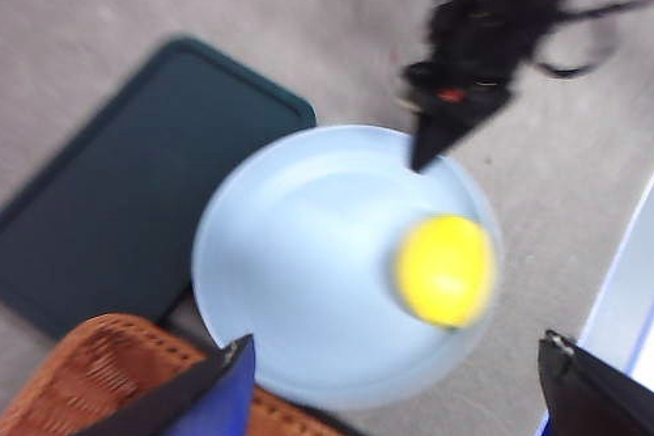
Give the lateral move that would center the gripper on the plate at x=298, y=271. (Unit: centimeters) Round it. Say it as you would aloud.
eight centimetres to the left
